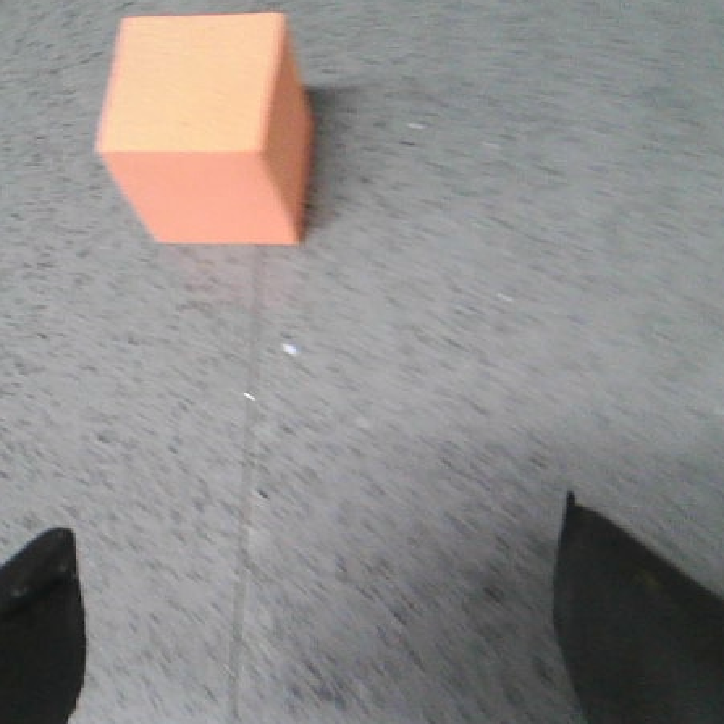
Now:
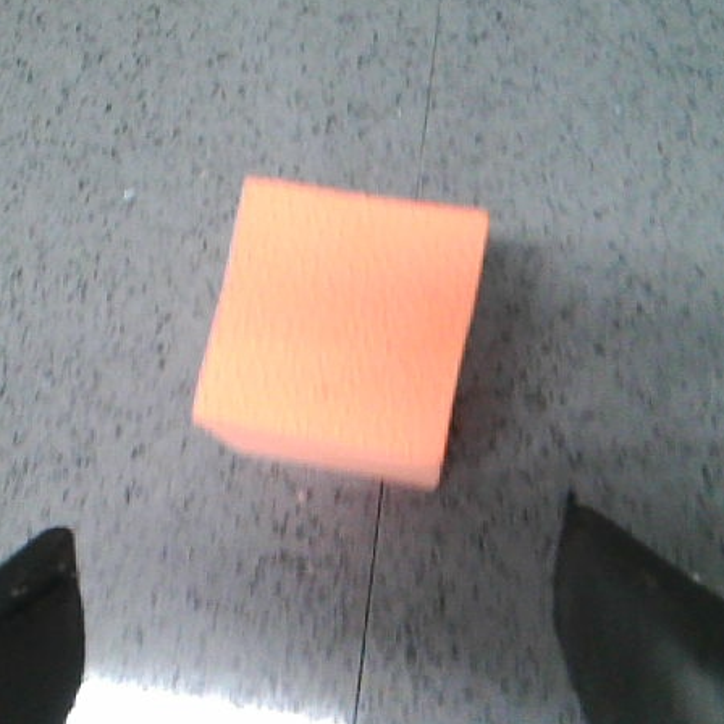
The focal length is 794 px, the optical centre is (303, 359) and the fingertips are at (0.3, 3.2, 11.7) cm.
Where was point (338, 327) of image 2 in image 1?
[188, 87]
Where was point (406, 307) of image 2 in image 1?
[231, 70]
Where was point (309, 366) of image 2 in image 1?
[172, 111]
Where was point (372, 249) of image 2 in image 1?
[206, 42]
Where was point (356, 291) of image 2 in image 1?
[198, 65]
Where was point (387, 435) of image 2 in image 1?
[226, 141]
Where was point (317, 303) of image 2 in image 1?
[174, 76]
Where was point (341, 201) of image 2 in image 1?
[186, 20]
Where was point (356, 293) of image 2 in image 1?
[198, 66]
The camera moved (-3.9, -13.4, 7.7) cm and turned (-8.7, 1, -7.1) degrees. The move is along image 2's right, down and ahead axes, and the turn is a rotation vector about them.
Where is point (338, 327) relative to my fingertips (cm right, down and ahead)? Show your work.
In image 1: (188, 87)
Lens distortion: small
Corrected for the turn = (188, 87) rotated by (8.7, -1, 7.1) degrees = (210, -71)
Shift in y = -71 - 327 = -398 px
Pixels from centre = -71 - 359 = -430 px
Depth = (focal length * move down - pixels from centre * move ahead) / shift = (794 * (-13.4) - (-430) * 7.7) / (-398) = (-10639.6 - (-3311)) / (-398) = -7328.6 / (-398) = 18.4 cm
Right of the camera = (x - centre x) * depth / focal length = (338 - 303) * 18.4 / 794 = 0.8 cm
Down from the camera = (y - centre y) * depth / focal length = (327 - 359) * 18.4 / 794 = -0.7 cm
Offset = (right, down, depth) - fingertips = (0.8, -0.7, 18.4) - (0.3, 3.2, 11.7) = (0.5, -3.9, 6.7) cm
Is that point where the fingertips would close? no
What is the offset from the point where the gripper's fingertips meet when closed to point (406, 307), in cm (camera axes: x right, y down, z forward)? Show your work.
In image 1: (231, 70)
Lens distortion: small
Corrected for the turn = (231, 70) rotated by (8.7, -1, 7.1) degrees = (258, -84)
Shift in y = -84 - 307 = -391 px
Pixels from centre = -84 - 359 = -443 px
Depth = (focal length * move down - pixels from centre * move ahead) / shift = (794 * (-13.4) - (-443) * 7.7) / (-391) = (-10639.6 - (-3411.1)) / (-391) = -7228.5 / (-391) = 18.5 cm
Right of the camera = (x - centre x) * depth / focal length = (406 - 303) * 18.5 / 794 = 2.4 cm
Down from the camera = (y - centre y) * depth / focal length = (307 - 359) * 18.5 / 794 = -1.2 cm
Offset = (right, down, depth) - fingertips = (2.4, -1.2, 18.5) - (0.3, 3.2, 11.7) = (2.1, -4.4, 6.8) cm
Is that point where the fingertips would close? no
